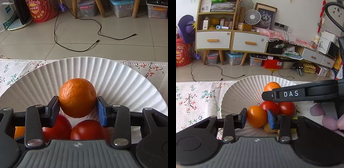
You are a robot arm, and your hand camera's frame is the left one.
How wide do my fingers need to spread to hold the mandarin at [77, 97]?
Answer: 1.3 inches
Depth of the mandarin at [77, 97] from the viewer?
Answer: 4.8 inches
